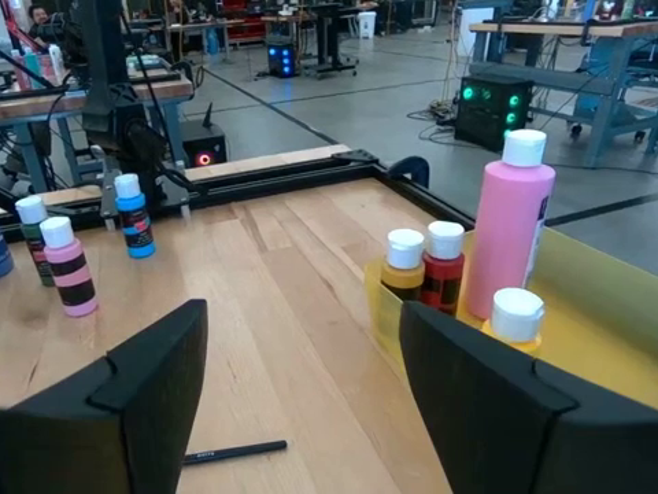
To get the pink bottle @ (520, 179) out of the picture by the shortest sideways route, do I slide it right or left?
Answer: Right
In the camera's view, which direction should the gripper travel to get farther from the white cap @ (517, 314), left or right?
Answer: Left
